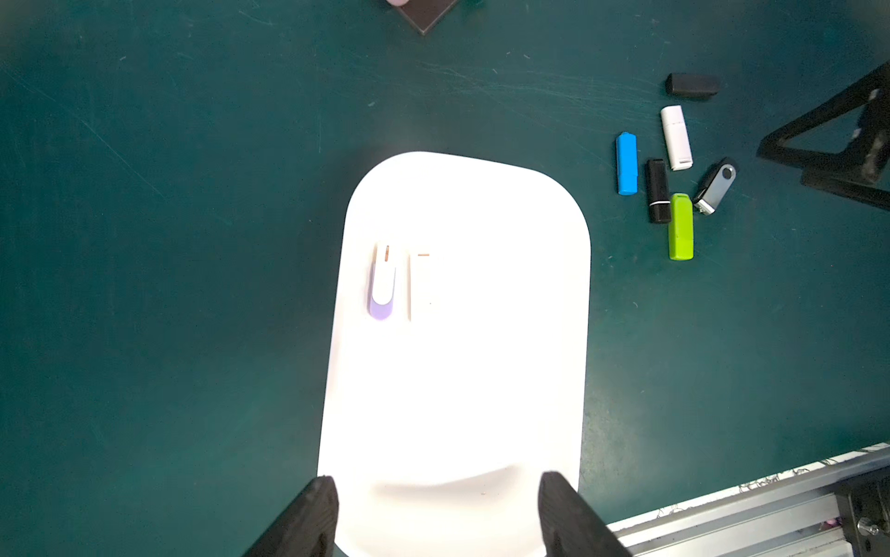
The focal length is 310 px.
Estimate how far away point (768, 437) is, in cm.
29.4
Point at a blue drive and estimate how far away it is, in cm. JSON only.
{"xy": [626, 144], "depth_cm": 28.5}
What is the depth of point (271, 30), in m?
0.255
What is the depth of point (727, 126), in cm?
30.7
